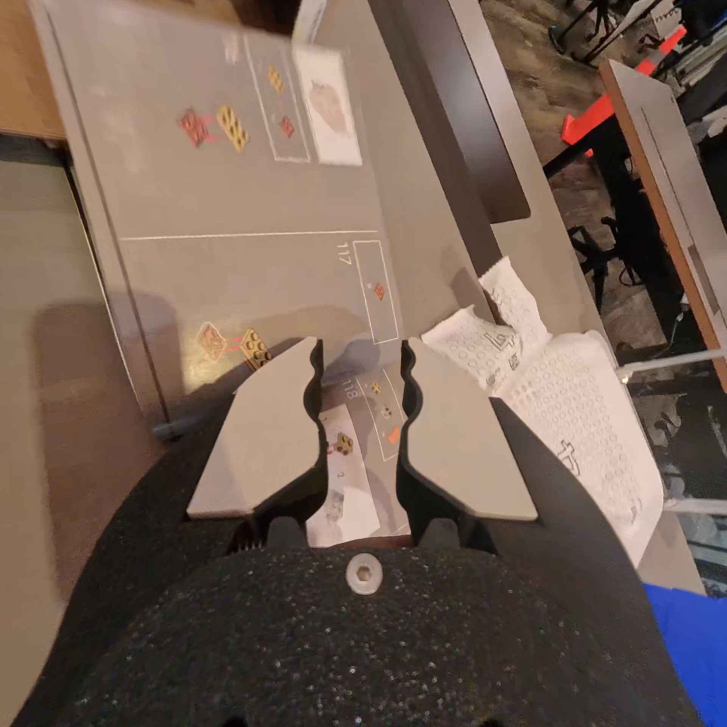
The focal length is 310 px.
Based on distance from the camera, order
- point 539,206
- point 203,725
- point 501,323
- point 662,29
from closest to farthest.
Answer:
1. point 203,725
2. point 501,323
3. point 539,206
4. point 662,29

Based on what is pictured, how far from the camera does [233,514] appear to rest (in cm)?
6.2

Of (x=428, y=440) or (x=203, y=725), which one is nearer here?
(x=203, y=725)

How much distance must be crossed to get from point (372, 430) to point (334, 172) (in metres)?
0.140

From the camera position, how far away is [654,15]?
4.145 meters

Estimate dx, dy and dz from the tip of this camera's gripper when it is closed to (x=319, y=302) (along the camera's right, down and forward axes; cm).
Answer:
(-2.1, -2.0, 0.3)

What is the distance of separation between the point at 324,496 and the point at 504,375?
0.601 ft

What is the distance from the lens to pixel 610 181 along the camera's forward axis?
118.7 cm

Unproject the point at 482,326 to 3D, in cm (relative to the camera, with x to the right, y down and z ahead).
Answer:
(9.3, -2.9, 24.0)

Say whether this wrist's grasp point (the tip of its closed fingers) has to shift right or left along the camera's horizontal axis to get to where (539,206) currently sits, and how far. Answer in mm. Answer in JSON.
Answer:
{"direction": "right", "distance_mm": 200}

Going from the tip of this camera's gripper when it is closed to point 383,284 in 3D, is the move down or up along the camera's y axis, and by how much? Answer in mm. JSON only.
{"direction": "up", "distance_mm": 33}

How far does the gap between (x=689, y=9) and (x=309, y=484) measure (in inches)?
248.82

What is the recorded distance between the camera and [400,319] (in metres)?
0.173

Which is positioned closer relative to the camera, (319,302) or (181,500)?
(181,500)

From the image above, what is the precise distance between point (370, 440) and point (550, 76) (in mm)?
3750

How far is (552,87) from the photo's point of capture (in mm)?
2536

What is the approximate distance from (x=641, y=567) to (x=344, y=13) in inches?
23.08

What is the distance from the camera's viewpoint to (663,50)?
6.457 ft

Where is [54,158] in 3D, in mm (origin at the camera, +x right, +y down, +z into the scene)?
(-140, -93, 138)

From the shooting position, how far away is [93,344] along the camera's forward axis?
133 mm

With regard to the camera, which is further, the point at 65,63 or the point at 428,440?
the point at 65,63

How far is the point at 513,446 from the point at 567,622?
3.8cm

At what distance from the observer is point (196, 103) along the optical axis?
4.74 inches

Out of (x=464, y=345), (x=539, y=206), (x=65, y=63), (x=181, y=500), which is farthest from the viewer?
(x=539, y=206)

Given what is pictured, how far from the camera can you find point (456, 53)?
12.54 inches

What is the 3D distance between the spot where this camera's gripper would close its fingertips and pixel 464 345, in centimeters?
10.9

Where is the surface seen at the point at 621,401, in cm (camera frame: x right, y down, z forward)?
(22.1, 3.3, 26.0)
